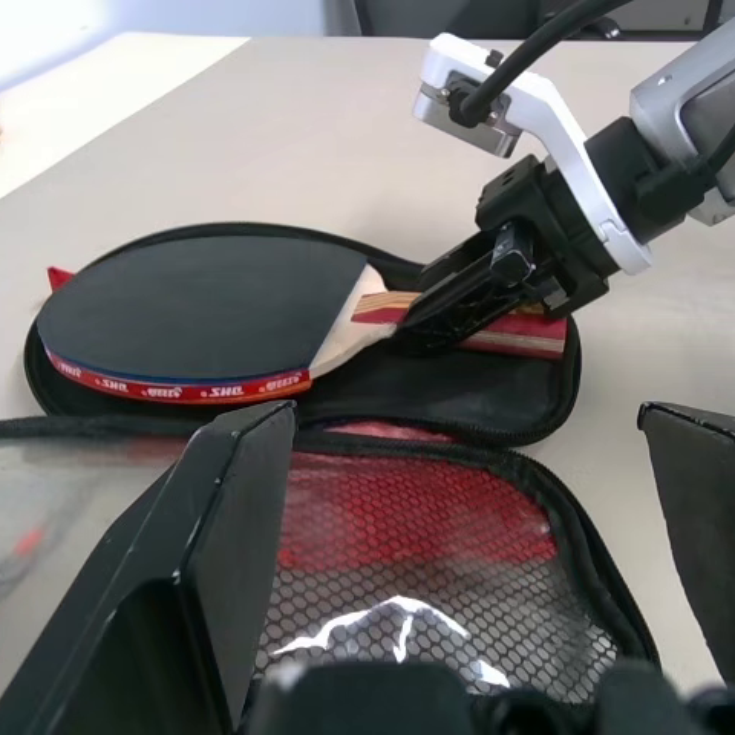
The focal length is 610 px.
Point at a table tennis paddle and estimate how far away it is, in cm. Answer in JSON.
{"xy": [147, 351], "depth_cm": 26.5}
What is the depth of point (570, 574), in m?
0.197
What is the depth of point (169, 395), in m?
0.250
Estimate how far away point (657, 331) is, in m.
0.297
